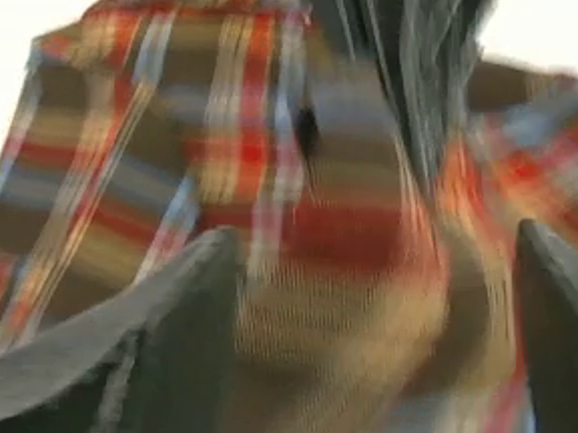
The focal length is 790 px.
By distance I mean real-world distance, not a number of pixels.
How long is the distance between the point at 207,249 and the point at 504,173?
1.265 feet

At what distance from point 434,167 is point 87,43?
0.461 metres

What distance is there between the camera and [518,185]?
0.484 meters

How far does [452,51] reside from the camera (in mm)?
203

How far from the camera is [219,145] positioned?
1.797 ft

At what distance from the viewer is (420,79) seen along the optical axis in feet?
0.627

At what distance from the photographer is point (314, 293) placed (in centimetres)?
17.7

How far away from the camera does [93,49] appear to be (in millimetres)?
602

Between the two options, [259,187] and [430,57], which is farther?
[259,187]

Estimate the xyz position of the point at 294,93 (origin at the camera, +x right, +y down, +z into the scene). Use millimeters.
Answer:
(4, -85, 542)

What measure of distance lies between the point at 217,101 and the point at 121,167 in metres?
0.082

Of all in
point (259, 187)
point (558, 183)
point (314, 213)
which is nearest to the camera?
point (314, 213)

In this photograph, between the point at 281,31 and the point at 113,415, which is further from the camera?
the point at 281,31

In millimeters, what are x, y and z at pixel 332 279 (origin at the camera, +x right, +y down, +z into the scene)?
(10, 14, 175)

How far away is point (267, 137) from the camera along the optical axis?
1.776 feet

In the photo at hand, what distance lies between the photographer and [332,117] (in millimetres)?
174

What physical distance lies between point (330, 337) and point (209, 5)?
0.455 meters

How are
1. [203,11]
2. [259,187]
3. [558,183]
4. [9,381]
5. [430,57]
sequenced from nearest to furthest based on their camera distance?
1. [9,381]
2. [430,57]
3. [558,183]
4. [259,187]
5. [203,11]

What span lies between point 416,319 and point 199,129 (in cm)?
38.8

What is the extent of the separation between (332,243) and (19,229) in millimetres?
432

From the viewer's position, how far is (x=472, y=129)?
503 millimetres

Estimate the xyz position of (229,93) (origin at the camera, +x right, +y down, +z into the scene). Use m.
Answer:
(-0.041, -0.087, 0.558)
